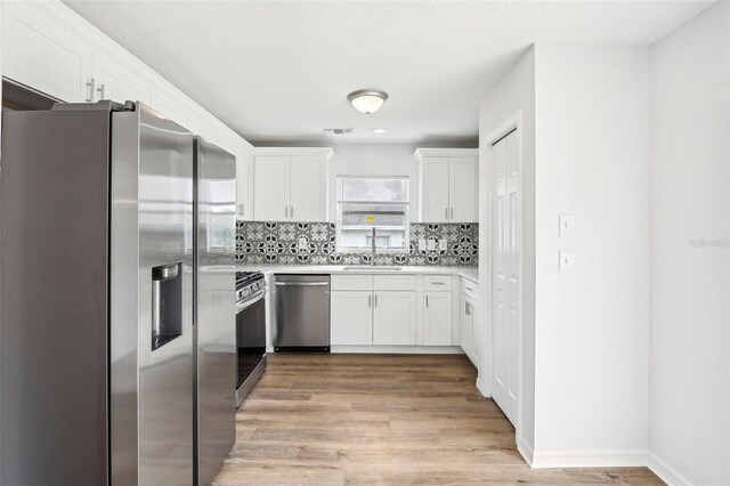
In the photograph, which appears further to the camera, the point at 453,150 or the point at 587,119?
the point at 453,150

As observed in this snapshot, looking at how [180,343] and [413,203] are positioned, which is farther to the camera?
[413,203]

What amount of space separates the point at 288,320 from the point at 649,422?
127 inches

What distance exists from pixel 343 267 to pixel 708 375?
3.37m

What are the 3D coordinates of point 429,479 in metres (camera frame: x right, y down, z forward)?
(0.34, 1.25, 2.20)

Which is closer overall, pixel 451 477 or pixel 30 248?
pixel 30 248

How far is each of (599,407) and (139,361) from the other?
237 centimetres

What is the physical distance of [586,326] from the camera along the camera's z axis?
2367 millimetres

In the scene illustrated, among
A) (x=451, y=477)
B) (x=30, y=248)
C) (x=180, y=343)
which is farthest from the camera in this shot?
(x=451, y=477)

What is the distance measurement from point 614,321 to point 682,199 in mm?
741

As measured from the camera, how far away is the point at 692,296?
2078 mm

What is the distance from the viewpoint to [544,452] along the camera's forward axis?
7.70 ft

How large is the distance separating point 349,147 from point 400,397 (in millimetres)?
3088

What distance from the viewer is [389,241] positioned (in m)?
5.23

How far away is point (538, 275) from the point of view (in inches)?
92.5

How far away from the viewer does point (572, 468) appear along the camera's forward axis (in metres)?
2.33

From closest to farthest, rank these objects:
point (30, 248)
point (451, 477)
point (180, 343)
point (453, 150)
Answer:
point (30, 248) → point (180, 343) → point (451, 477) → point (453, 150)

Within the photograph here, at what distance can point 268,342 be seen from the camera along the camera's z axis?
4.46 m

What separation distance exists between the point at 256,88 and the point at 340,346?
2.73 m

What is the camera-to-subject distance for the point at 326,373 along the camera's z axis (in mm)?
3869

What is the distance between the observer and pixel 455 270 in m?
4.52

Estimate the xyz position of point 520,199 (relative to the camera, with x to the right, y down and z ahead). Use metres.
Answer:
(0.95, -0.27, 2.54)

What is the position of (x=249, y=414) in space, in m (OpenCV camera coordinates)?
(-0.82, 1.22, 2.96)
